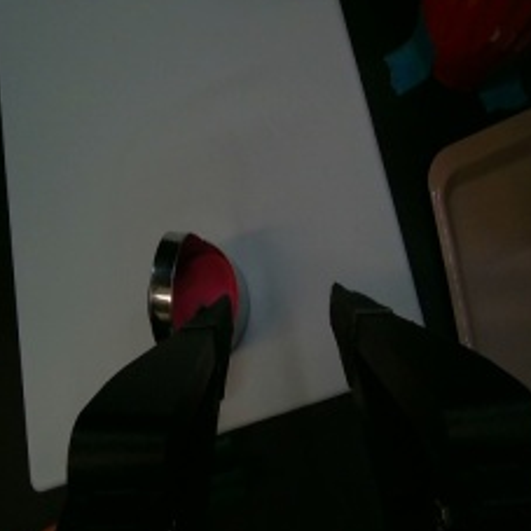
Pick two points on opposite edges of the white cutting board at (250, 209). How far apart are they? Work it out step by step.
Physical span ≈ 27.0 cm
Edge pixels: (13, 228), (388, 198)
Span in pixels = √((388 − 13)² + (228 − 198)²) = 376 px
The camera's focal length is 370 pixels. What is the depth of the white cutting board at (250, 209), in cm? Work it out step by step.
Distance from the camera = focal length × physical span / span in pixels = 370 × 27.0 / 376 = 26.6 cm
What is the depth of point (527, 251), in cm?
21.2
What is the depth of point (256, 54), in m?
0.256
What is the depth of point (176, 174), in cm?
25.4
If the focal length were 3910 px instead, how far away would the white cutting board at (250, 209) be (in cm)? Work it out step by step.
Distance from the camera = focal length × physical span / span in pixels = 3910 × 27.0 / 376 = 280.8 cm
